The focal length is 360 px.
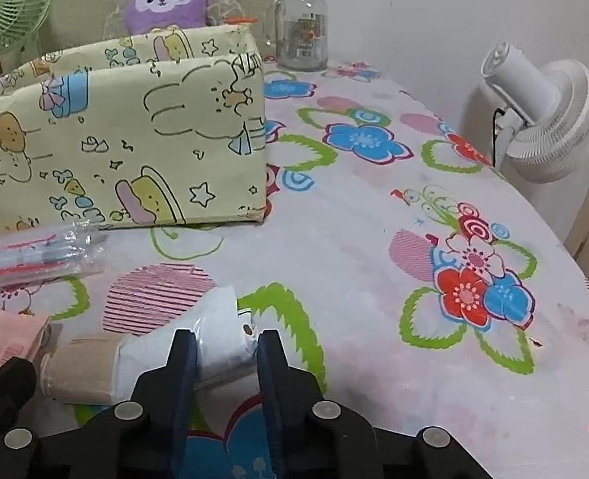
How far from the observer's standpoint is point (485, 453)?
0.368ft

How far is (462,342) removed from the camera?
15.5cm

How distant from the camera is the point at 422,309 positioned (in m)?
0.17

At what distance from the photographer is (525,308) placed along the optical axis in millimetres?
172

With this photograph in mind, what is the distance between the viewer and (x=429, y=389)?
0.446ft

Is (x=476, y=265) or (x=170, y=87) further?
(x=476, y=265)

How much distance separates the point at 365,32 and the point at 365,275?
60.8cm

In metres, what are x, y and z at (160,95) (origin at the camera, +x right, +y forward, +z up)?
(-0.060, 0.149, 0.068)

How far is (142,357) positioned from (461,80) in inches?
32.60

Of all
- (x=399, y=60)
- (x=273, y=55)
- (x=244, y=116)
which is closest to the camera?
(x=244, y=116)

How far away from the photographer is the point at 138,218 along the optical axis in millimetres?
194

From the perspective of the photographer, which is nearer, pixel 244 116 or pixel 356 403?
pixel 356 403

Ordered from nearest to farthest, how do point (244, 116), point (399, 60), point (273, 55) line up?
point (244, 116)
point (273, 55)
point (399, 60)

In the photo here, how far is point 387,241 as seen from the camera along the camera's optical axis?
207 millimetres

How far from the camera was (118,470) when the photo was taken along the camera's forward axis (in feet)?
0.17

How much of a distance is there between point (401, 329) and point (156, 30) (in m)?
0.51

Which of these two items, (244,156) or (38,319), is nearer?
(38,319)

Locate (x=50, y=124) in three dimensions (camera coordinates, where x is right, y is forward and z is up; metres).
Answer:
(-0.120, 0.145, 0.060)

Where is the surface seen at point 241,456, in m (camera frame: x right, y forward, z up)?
(-0.016, 0.109, -0.076)

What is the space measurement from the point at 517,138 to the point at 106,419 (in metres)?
0.78

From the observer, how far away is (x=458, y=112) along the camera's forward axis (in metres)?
0.75

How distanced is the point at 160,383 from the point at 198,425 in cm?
4.5

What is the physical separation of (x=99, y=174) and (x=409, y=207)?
0.19 m
